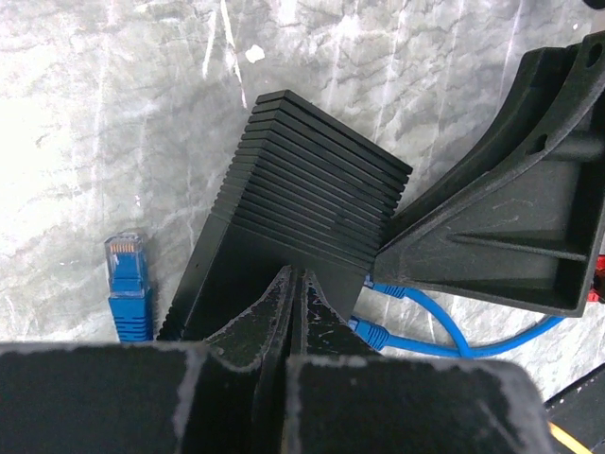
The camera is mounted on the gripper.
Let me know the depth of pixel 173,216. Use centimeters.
It's 16.1cm away.

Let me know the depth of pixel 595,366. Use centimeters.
It's 30.8cm away.

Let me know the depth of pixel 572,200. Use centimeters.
It's 14.9cm away.

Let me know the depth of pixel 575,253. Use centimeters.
It's 14.4cm away.

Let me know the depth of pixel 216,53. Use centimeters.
It's 15.7cm away.

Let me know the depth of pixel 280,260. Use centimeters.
It's 15.1cm away.

